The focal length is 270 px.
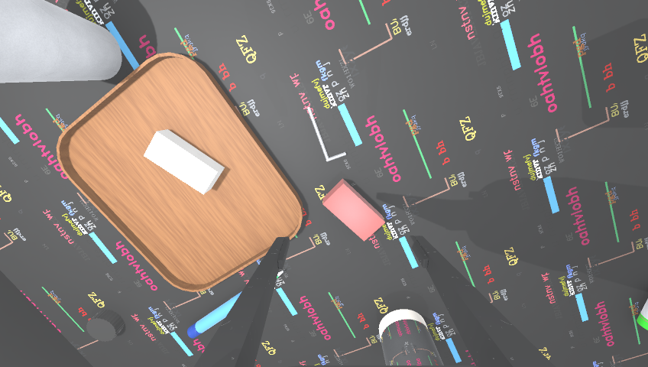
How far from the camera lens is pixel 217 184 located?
0.874 feet

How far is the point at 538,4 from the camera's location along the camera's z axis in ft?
0.713

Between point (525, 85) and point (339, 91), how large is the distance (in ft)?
0.538

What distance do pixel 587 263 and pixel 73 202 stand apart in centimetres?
54.9

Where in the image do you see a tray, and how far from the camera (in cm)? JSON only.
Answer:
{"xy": [161, 202], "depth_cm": 27.3}

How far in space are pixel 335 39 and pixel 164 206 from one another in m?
0.233

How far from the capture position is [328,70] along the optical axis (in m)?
0.236

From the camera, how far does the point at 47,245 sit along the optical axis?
0.969ft

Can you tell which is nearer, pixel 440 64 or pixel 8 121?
pixel 440 64

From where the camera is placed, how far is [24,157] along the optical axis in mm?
266

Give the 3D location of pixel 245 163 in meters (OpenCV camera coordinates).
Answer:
(-0.076, -0.020, 0.259)

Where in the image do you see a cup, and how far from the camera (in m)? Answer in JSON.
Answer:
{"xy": [53, 44], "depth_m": 0.172}

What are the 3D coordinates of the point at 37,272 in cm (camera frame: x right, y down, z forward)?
(-33.0, 10.2, 30.6)

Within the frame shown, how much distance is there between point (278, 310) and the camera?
1.027 feet

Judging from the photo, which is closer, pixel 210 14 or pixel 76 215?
pixel 210 14

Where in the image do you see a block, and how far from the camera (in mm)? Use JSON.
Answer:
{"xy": [353, 209], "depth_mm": 255}

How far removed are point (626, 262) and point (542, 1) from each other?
0.281 meters

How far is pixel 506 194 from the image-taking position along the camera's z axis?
265 millimetres

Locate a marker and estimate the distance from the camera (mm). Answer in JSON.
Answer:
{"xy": [213, 316], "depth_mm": 302}

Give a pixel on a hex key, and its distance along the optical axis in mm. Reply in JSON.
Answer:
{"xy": [321, 140], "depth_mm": 251}

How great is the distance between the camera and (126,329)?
0.328 m

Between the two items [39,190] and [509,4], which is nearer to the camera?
[509,4]
